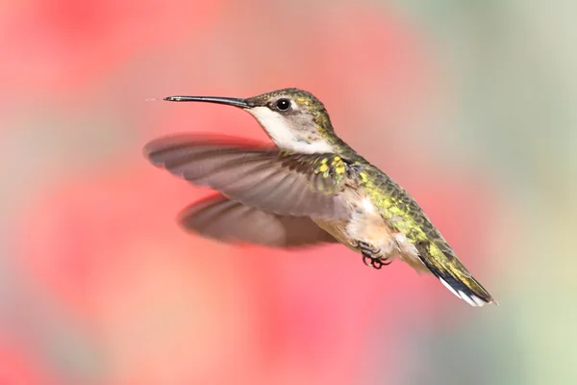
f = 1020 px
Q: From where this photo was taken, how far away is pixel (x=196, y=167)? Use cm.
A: 19.4
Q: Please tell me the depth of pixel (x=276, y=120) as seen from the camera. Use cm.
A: 21.9
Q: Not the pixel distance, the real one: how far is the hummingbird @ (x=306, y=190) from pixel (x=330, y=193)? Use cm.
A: 0.8
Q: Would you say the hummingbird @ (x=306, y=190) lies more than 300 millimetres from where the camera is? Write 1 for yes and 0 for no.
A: 0
